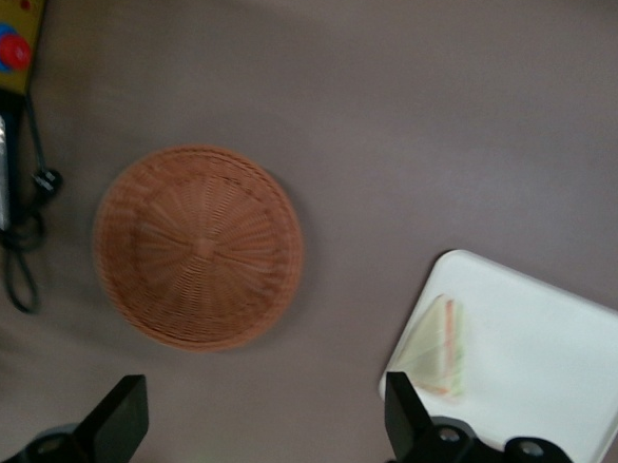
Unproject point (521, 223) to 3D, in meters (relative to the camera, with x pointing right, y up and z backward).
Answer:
(0.318, 0.013, -0.602)

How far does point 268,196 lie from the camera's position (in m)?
0.584

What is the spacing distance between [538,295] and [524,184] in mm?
172

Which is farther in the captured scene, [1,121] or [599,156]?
[599,156]

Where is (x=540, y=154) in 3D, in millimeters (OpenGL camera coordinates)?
(339, 113, -591)

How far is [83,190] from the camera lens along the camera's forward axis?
630mm

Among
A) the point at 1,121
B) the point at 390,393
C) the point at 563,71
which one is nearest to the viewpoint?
the point at 390,393

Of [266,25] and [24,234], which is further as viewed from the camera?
[24,234]

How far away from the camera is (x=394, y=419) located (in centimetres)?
13.1

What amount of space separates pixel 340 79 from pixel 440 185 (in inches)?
8.35

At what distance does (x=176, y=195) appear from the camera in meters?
0.609

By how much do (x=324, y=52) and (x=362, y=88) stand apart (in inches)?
2.93

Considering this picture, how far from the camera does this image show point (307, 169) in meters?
0.610

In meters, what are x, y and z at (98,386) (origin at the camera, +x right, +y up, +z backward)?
(-0.342, -0.252, -0.663)

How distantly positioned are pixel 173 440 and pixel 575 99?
2.666 feet

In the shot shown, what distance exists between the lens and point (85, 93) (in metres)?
0.615

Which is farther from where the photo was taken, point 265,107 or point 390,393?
point 265,107

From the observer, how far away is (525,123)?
587 mm

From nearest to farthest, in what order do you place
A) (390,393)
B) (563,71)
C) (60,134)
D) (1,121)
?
(390,393)
(1,121)
(563,71)
(60,134)

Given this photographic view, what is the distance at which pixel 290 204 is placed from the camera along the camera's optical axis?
57.0 cm

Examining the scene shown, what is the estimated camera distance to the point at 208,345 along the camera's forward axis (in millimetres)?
589

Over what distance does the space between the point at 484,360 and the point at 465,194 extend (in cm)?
26.0

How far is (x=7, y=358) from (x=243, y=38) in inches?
24.63
